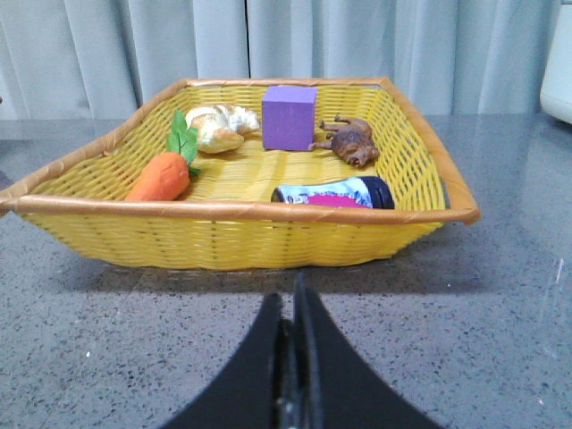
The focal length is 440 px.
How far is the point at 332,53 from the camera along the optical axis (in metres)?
0.709

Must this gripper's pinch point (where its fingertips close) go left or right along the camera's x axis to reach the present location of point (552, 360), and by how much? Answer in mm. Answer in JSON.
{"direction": "right", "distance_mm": 133}

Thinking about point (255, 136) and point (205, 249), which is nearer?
point (205, 249)

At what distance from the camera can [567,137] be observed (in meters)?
0.592

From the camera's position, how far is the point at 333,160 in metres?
0.493

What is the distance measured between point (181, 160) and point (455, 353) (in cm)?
28.7

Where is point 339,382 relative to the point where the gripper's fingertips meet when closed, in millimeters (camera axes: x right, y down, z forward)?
(6, -3, -44)

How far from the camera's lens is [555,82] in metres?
0.602

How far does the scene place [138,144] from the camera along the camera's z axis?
17.81 inches

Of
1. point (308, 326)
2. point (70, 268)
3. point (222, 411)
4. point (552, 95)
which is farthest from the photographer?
point (552, 95)

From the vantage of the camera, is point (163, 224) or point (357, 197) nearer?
point (163, 224)

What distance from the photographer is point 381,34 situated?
0.707 meters

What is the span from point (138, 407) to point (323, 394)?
16.7 cm

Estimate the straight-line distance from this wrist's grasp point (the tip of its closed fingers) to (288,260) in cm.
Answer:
17.1

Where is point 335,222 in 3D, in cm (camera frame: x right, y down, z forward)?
(3.0, 1.1, 25.0)

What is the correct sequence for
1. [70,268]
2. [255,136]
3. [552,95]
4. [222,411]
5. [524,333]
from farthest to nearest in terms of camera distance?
[552,95] > [255,136] > [70,268] > [524,333] > [222,411]

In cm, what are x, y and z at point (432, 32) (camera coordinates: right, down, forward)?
(22.9, -26.4, 68.3)

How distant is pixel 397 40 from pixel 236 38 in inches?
10.14

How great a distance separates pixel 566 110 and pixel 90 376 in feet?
2.067

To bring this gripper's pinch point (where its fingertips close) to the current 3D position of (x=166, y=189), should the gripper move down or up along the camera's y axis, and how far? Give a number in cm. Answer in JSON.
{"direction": "up", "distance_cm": 4.5}

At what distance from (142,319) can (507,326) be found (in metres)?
0.209

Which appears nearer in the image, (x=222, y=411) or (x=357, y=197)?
(x=222, y=411)

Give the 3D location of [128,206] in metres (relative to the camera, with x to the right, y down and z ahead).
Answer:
(-0.087, 0.002, 0.249)

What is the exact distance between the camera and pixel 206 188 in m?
0.436

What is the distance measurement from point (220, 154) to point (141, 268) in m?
0.229

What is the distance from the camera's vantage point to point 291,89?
1.731 ft

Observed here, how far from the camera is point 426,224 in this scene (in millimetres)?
250
